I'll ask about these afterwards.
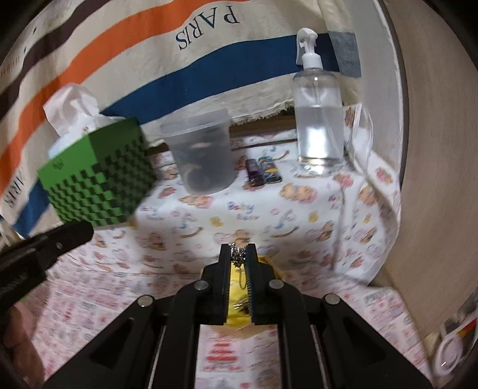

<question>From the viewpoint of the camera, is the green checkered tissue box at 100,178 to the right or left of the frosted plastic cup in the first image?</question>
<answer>Left</answer>
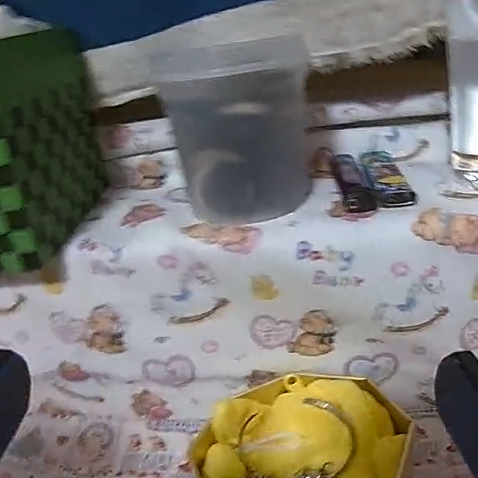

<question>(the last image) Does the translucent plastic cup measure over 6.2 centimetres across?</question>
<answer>Yes</answer>
